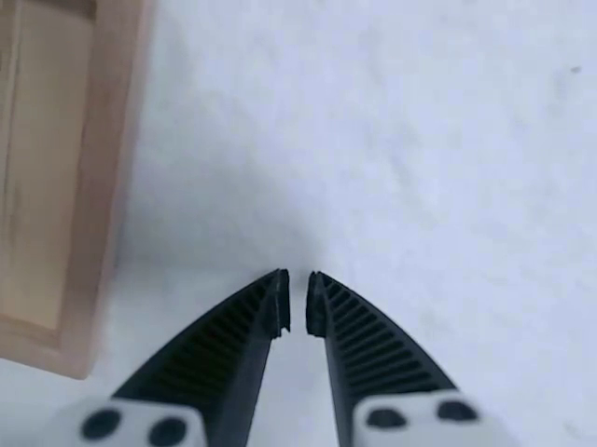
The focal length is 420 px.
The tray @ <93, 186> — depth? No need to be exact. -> 12 cm.
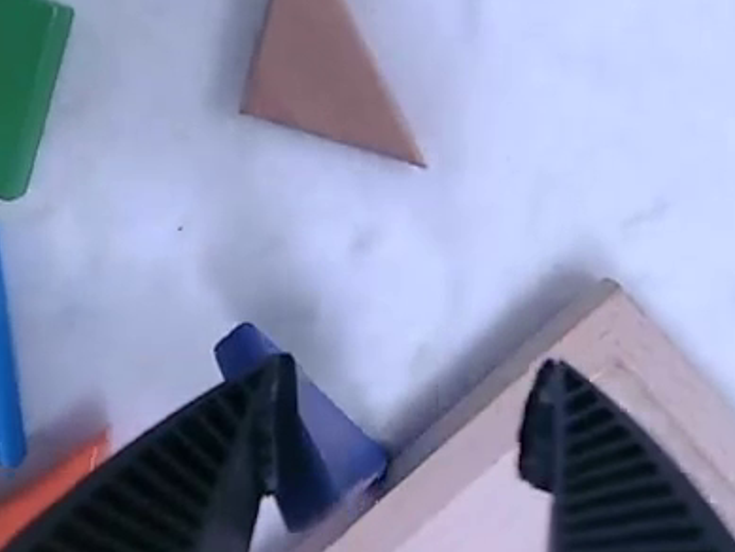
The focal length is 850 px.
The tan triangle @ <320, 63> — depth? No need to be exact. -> 14 cm.
